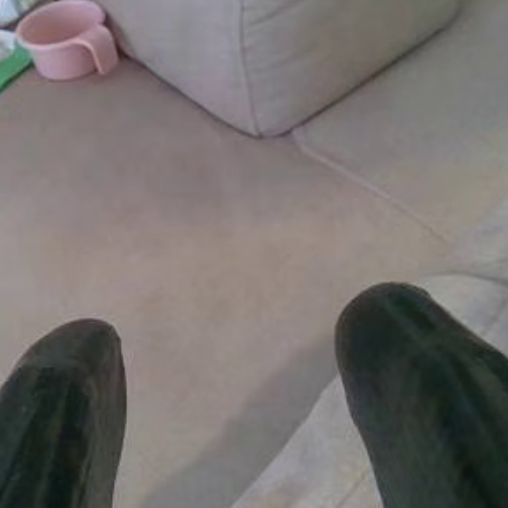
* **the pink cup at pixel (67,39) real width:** 6.4 centimetres
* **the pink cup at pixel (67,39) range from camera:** 58.1 centimetres
